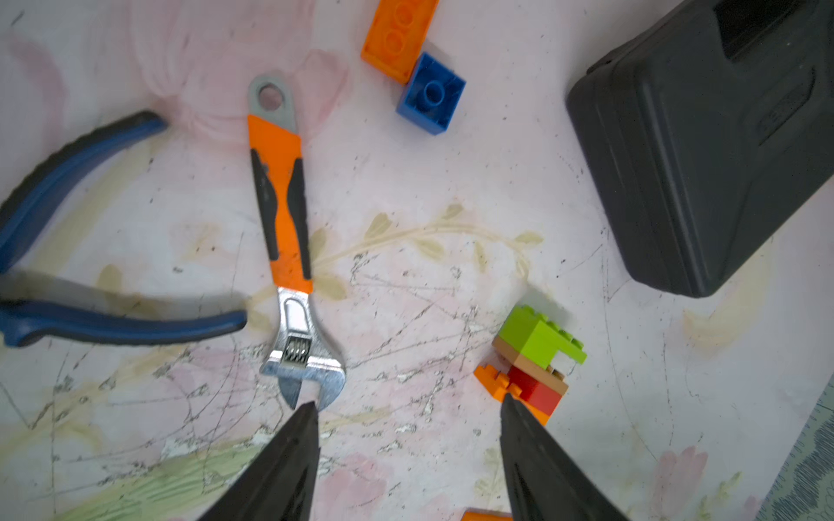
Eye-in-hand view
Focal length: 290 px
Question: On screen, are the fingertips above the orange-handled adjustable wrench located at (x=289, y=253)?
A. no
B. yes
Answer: A. no

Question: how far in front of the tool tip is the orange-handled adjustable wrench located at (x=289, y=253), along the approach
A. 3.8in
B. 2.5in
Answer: A. 3.8in

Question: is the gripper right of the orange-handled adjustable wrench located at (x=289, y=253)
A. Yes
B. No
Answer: A. Yes

